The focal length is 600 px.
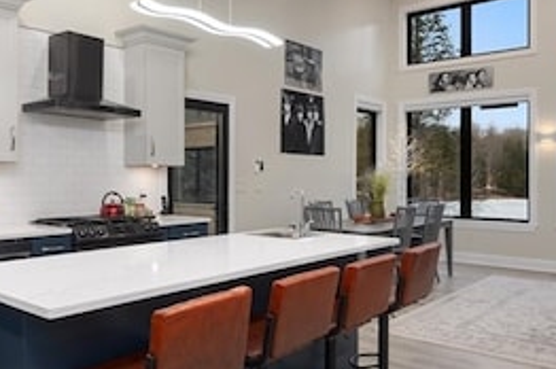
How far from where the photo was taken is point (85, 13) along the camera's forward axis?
508 centimetres

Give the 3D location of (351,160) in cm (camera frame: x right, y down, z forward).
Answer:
(97, -35, 854)

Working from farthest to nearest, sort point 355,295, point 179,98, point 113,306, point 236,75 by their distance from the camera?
point 236,75 > point 179,98 > point 355,295 > point 113,306

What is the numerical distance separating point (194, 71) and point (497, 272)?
4.86 meters

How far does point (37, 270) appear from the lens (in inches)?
91.1

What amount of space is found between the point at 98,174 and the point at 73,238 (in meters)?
1.06

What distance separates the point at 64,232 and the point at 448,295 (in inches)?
164

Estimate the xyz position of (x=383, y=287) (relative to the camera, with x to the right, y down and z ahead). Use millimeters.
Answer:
(497, 502, 3024)

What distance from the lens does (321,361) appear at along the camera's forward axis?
11.3ft

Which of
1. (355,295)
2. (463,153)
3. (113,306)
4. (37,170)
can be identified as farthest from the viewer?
(463,153)

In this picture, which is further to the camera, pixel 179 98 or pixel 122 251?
pixel 179 98

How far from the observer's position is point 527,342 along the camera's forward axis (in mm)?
4969

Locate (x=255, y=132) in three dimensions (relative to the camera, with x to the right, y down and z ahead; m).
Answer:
(-0.29, -0.60, 6.94)

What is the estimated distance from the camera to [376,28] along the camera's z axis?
9.15m

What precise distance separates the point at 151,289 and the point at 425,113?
7913mm

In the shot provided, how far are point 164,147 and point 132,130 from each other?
1.07 ft

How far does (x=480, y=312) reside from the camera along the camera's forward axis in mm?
5889

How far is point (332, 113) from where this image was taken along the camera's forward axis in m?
8.25

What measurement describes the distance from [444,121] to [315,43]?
2.56 metres

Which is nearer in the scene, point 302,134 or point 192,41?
point 192,41

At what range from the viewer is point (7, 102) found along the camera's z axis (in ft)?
14.1

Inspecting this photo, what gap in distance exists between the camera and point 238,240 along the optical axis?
133 inches
